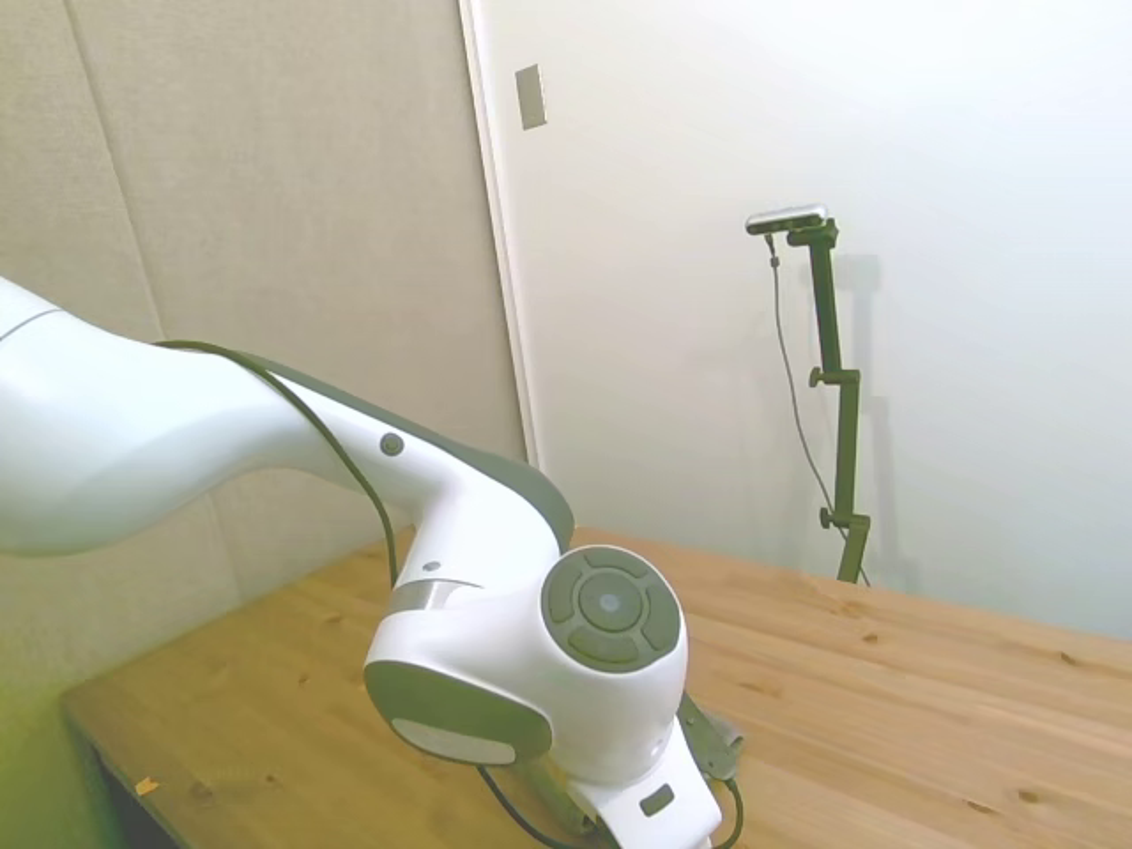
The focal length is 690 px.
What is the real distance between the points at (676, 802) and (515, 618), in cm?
17.0
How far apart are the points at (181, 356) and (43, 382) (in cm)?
6.8
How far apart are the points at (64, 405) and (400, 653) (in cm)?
19.1
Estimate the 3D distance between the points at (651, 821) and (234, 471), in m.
0.310
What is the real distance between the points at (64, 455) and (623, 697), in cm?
26.9
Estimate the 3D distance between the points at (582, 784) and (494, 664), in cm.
12.2
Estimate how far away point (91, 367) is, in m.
0.307
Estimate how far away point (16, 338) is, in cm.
30.2
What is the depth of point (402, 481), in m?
0.429
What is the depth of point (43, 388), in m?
0.289
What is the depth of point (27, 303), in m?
0.308
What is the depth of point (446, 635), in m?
0.357
